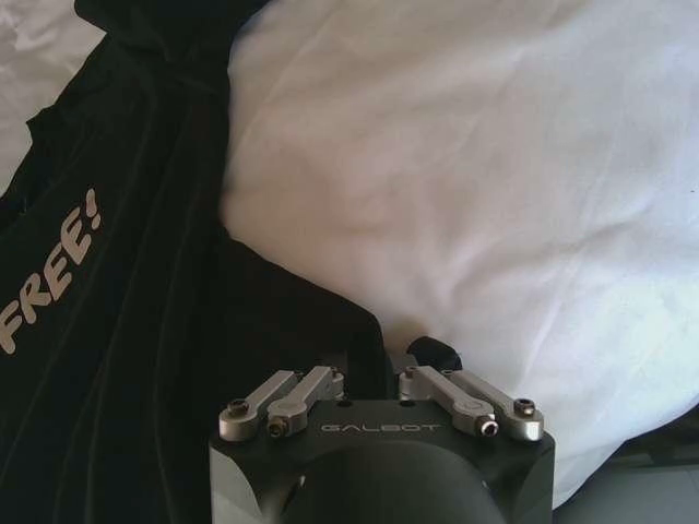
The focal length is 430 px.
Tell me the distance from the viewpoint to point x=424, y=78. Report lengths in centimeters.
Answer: 24.0 cm.
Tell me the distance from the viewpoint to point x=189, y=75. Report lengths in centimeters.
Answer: 33.2 cm.
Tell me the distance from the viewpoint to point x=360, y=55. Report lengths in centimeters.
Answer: 26.3 cm.
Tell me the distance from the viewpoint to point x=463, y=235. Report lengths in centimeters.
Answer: 22.1 cm.
